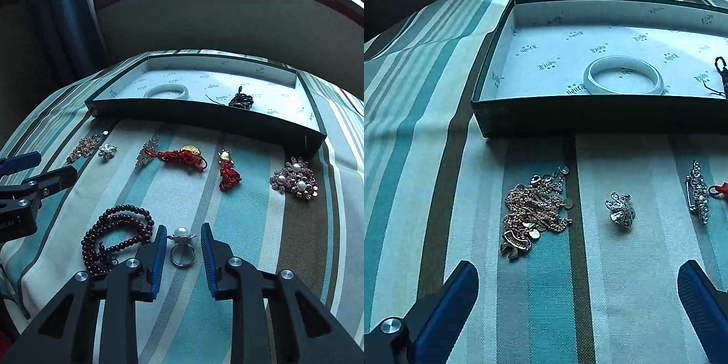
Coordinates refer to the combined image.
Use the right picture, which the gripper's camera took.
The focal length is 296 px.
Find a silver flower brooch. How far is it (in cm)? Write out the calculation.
Position in the image: (619, 210)
Opposite edges: (615, 192), (625, 229)
Apparent span = √((625 − 615)² + (229 − 192)²) = 38 px
Real span ≈ 2.2 cm
Distance from the camera = focal length × real span ÷ apparent span = 296 × 2.2 ÷ 38 = 17.1 cm
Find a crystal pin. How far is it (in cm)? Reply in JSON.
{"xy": [698, 190], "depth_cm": 17.4}
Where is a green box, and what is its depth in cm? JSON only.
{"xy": [655, 116], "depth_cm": 19.8}
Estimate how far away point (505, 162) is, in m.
0.20
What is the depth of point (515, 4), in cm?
30.3
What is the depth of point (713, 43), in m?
0.31
